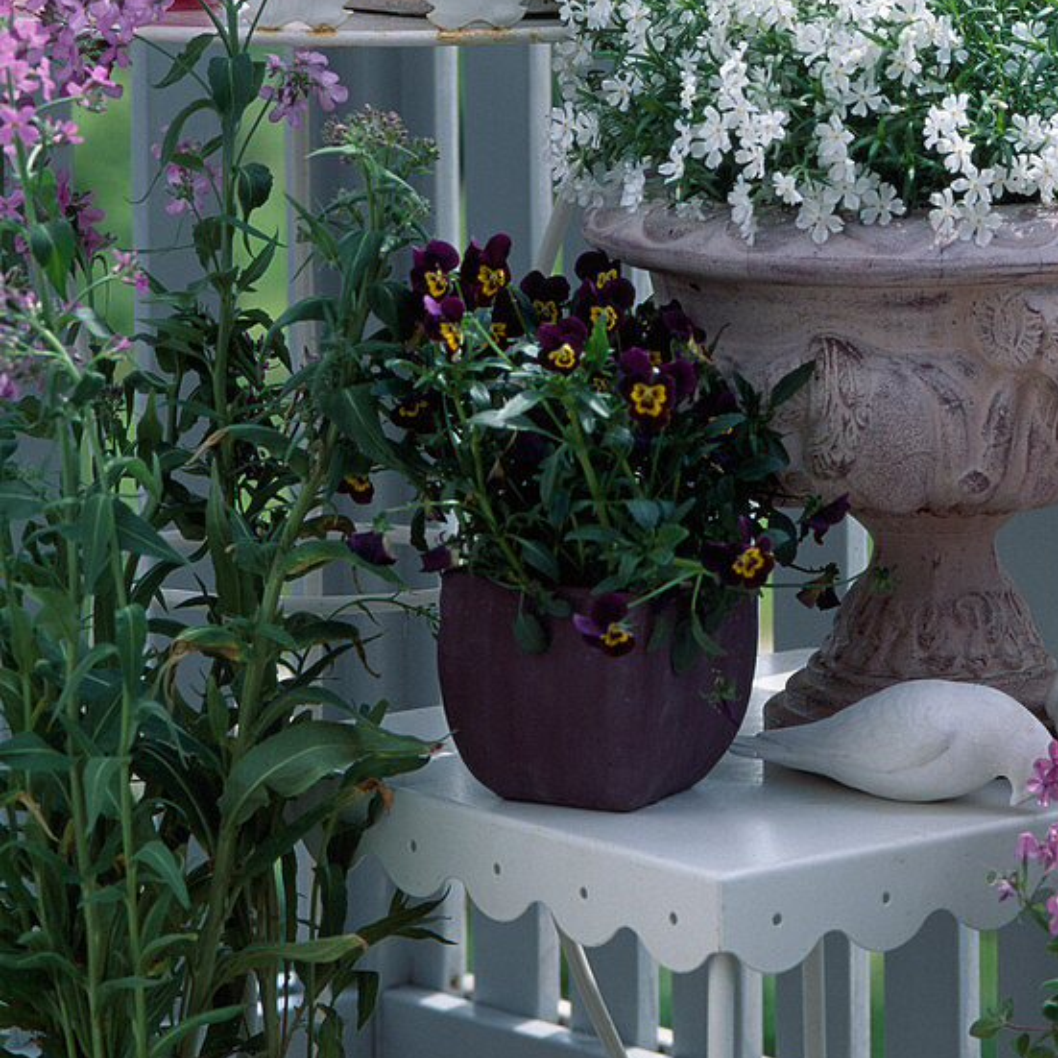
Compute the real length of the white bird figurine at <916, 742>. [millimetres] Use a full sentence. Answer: End to end, the white bird figurine at <916, 742> spans about 177 mm.
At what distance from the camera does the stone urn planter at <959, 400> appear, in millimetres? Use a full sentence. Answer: Seen from the camera, the stone urn planter at <959, 400> lies at a depth of 2067 mm.
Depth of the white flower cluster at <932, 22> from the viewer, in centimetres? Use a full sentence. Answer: The white flower cluster at <932, 22> is at a depth of 201.7 cm.
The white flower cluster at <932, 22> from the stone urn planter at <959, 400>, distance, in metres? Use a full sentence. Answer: Measured in 3D, the distance from the white flower cluster at <932, 22> to the stone urn planter at <959, 400> is 0.212 m.
